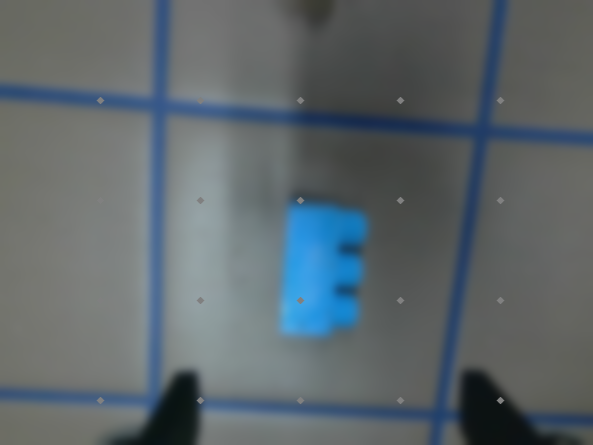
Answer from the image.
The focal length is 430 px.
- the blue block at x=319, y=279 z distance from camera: 310 mm
